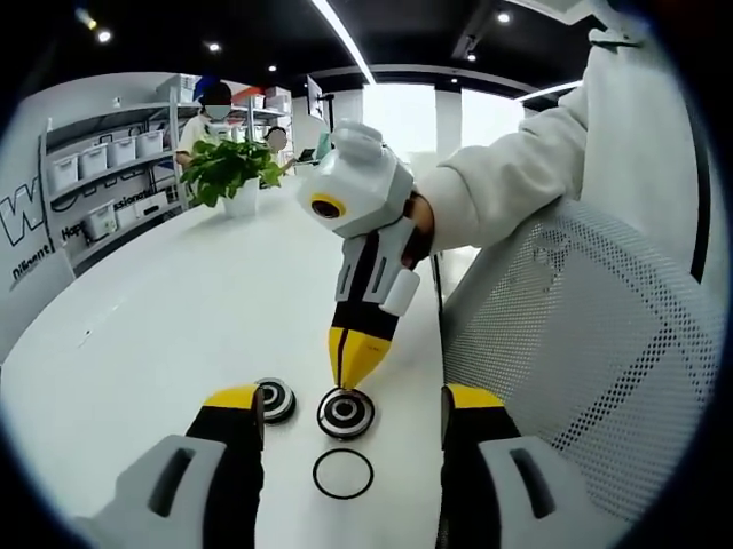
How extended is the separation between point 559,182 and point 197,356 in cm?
43.6

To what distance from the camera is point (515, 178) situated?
18.2 cm

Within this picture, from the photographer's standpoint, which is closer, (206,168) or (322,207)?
(322,207)

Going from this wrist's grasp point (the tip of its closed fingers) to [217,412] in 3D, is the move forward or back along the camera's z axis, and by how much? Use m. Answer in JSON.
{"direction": "back", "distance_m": 0.045}

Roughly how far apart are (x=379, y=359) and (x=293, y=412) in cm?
9.1

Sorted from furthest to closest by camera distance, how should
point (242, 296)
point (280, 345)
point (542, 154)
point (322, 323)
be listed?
point (242, 296)
point (322, 323)
point (280, 345)
point (542, 154)

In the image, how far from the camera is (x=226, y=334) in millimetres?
264

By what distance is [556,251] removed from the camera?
0.164m

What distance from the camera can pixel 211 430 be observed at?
0.193 ft

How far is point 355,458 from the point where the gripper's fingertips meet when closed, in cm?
8.3

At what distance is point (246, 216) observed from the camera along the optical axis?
743mm

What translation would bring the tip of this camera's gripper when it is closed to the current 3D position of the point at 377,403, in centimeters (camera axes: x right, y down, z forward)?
(1.0, 4.9, 7.5)

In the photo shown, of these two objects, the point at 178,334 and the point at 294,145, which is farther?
the point at 294,145

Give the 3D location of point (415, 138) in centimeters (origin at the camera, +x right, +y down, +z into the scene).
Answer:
(123.5, -327.2, 487.3)

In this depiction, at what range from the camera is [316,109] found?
1.715m

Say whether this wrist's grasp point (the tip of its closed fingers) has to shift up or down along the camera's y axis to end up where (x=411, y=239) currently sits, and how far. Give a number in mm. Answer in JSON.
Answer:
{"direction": "up", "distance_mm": 89}

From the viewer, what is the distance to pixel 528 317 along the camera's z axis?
17.6cm

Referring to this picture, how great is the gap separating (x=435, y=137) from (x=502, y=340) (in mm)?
5909

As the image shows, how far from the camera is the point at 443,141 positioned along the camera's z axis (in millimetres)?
4791

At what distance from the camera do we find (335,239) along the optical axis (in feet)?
1.681

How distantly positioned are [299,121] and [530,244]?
613.7cm

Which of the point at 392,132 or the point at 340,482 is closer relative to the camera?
the point at 340,482

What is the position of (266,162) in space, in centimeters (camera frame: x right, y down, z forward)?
(-32.7, -39.7, 71.3)

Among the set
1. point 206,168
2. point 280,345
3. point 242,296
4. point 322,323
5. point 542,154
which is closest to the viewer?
point 542,154

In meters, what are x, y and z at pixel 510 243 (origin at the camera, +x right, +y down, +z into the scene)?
(0.163, -0.040, 0.229)

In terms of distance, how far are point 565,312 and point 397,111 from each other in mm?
6013

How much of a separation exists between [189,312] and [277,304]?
0.149 metres
